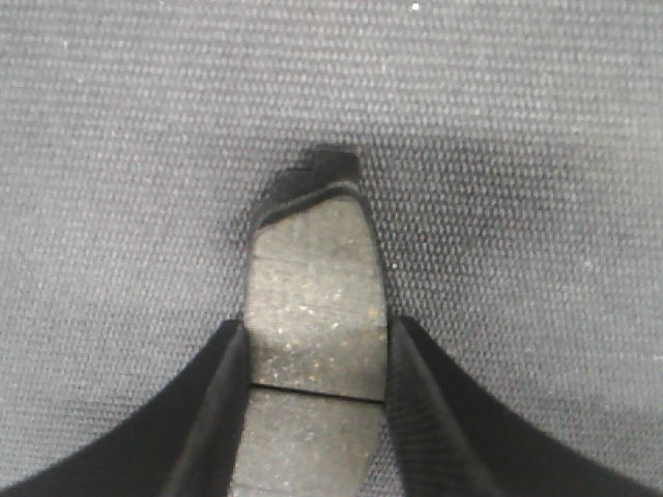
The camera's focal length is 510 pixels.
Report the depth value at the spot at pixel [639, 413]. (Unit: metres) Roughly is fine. I'd estimate 0.13 m.
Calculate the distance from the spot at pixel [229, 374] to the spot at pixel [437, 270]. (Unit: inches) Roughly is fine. 2 in
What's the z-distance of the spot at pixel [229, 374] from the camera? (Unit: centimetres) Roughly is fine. It's about 10 cm away.
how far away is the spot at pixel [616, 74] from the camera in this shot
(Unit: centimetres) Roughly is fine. The camera is 11 cm from the spot at pixel [616, 74].
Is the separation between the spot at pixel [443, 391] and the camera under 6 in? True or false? true
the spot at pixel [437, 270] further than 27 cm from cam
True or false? false
